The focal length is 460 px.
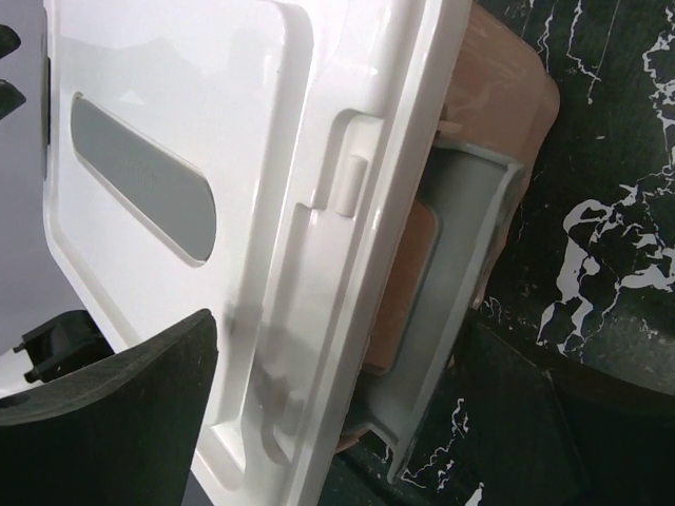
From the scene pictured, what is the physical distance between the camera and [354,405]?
0.16 m

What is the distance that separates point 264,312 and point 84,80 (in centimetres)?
18.8

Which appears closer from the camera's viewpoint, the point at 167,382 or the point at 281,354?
the point at 167,382

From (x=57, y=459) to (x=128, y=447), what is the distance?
2.1cm

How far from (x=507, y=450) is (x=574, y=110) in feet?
0.58

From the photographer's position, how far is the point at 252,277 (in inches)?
5.70

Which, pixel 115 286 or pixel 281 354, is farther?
pixel 115 286

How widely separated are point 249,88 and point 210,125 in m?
0.03

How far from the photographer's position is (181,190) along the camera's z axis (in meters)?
0.17

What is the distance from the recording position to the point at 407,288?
0.14 metres

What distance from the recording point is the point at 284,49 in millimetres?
124

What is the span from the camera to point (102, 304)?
0.25 meters

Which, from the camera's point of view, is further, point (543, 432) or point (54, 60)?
point (54, 60)

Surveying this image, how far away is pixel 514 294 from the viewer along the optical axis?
0.798ft

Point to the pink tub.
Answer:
(505, 95)

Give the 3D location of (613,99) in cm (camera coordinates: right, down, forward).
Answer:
(12.4, -6.9, 20.3)

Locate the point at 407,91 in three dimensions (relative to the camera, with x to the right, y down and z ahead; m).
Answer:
(0.016, -0.037, 0.105)

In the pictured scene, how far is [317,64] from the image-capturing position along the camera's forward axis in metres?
0.12
